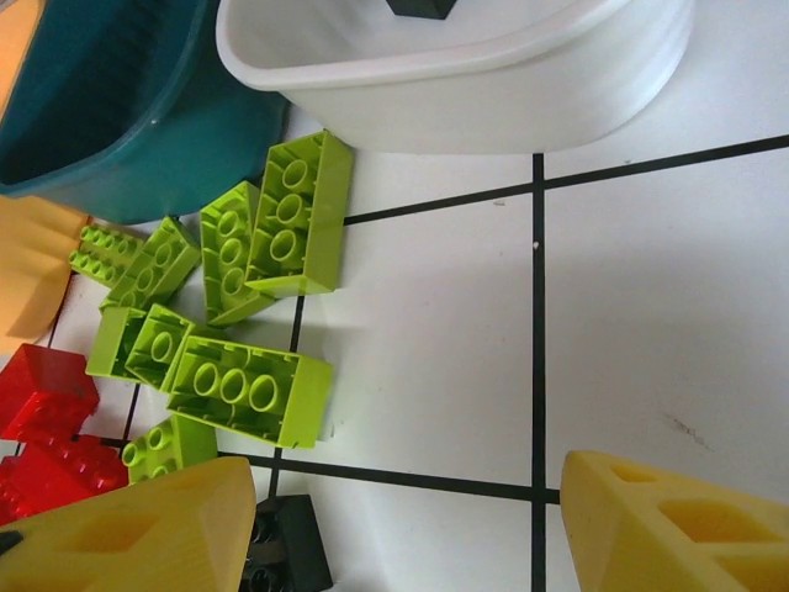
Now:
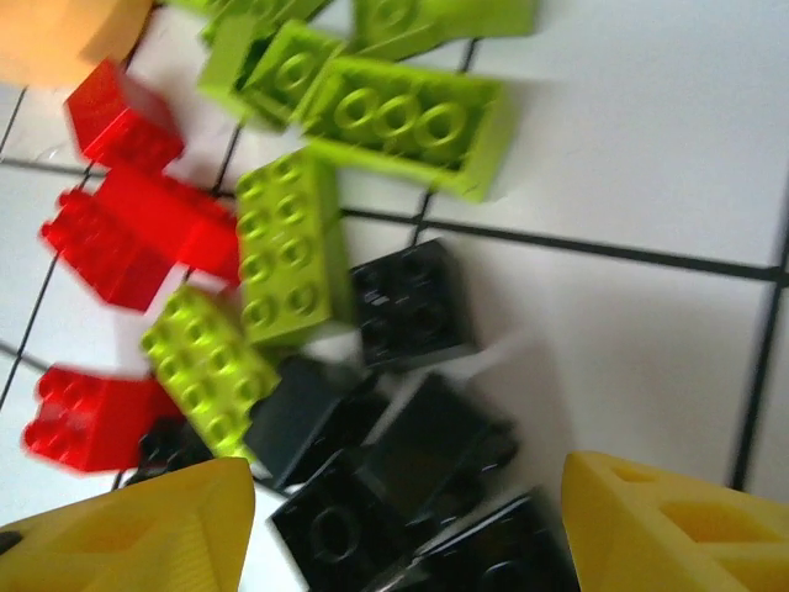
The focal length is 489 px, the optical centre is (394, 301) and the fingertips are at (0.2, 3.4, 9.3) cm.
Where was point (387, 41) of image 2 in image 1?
[233, 309]
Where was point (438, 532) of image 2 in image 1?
out of view
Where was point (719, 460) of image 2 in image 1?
out of view
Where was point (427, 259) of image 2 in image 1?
[260, 522]
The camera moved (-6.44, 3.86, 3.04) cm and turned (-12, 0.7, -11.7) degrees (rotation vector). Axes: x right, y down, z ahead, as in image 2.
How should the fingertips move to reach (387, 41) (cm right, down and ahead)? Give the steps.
Same point in image 1: (233, 309)
Lens distortion: small
With the camera's turn undone = (233, 309) rotated by (12, -0.7, 11.7) degrees = (235, 171)
Parallax in x = 235 − 387 = -152 px
Pixels from centre = 235 − 394 = -159 px
Depth = (focal length × move right − pixels from centre × move ahead) ÷ parallax = (489 × (-6.44) − (-159) × 3.04) ÷ (-152) = (-3149.16 − (-483.36)) ÷ (-152) = -2665.8 ÷ (-152) = 17.5 cm
Right of the camera = (x − centre x) × depth ÷ focal length = (387 − 394) × 17.5 ÷ 489 = -0.3 cm
Down from the camera = (y − centre y) × depth ÷ focal length = (41 − 301) × 17.5 ÷ 489 = -9.3 cm
Offset = (right, down, depth) − fingertips = (-0.3, -9.3, 17.5) − (0.2, 3.4, 9.3) = (-0.5, -12.7, 8.2) cm
Is that point where the fingertips would close? no
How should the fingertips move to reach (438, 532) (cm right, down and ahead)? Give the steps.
Same point in image 1: out of view, so can't triangulate
Depth by eye ≈ 12.0 cm
Right of the camera = (x − centre x) × depth ÷ focal length = (438 − 394) × 12.0 ÷ 489 = 1.1 cm
Down from the camera = (y − centre y) × depth ÷ focal length = (532 − 301) × 12.0 ÷ 489 = 5.7 cm
Offset = (right, down, depth) − fingertips = (1.1, 5.7, 12.0) − (0.2, 3.4, 9.3) = (0.9, 2.3, 2.7) cm
Is that point where the fingertips would close? no
